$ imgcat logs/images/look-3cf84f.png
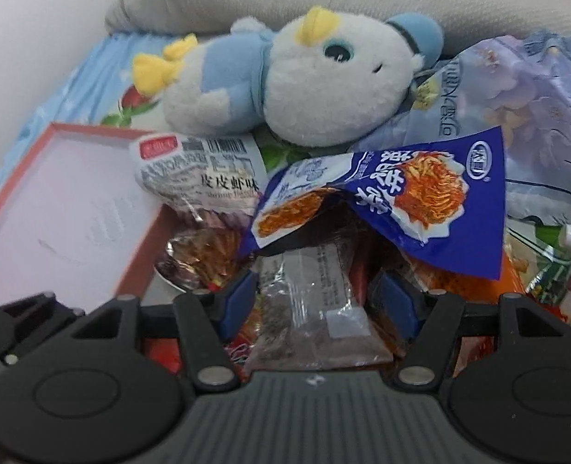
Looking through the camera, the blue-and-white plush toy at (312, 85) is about 0.231 metres away.
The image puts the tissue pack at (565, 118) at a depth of 0.159 metres.
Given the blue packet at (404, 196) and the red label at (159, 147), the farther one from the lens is the red label.
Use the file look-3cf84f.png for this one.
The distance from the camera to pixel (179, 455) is 0.041 metres.
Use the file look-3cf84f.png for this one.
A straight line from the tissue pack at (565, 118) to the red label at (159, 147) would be 0.312 metres long.
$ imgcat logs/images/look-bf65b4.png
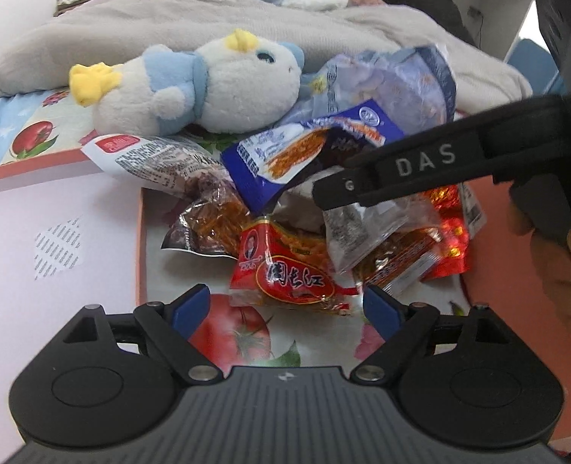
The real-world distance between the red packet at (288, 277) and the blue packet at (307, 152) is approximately 0.094 metres.
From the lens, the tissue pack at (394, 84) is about 0.295 metres away.
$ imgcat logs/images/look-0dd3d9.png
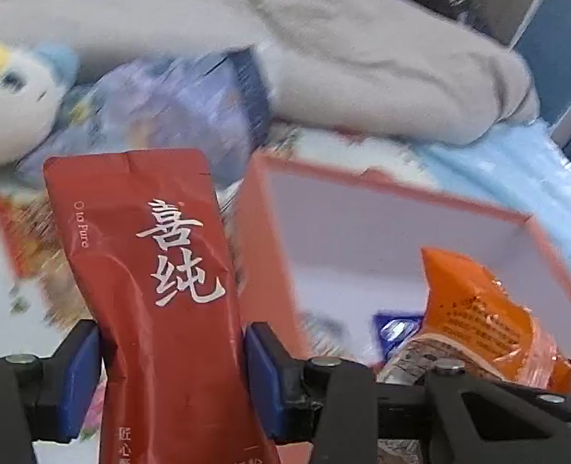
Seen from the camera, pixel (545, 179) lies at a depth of 1.013 metres.
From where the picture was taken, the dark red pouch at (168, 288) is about 0.159 metres away.
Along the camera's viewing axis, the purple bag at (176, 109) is 0.524 metres out.
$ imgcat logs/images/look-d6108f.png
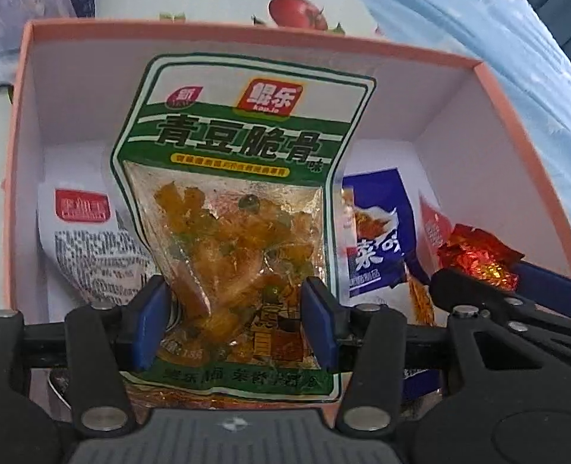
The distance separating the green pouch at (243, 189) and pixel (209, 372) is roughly 0.066 metres.
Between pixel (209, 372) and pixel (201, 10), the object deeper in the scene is pixel (201, 10).
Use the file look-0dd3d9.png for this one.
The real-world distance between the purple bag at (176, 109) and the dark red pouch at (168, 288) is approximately 0.395 metres.
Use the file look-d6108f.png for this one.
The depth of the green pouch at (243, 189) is 0.161 metres.
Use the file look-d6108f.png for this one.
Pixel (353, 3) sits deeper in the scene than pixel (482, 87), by 0.151 metres.
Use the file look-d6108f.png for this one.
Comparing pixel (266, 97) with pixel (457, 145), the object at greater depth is pixel (457, 145).
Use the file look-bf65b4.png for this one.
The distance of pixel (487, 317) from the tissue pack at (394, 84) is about 0.307 metres.
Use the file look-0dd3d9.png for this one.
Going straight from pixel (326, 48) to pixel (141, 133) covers 0.439 metres.
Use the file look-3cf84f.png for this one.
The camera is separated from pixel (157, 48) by 0.487 metres.
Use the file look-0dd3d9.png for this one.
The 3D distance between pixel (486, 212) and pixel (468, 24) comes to 1.767 metres.
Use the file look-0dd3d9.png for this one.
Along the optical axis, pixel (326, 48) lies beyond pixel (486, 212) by 0.297 metres.
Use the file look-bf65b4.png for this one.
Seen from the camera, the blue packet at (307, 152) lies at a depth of 0.207 metres.
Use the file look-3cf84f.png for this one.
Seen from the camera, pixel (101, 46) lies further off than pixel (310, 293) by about 0.410 metres.
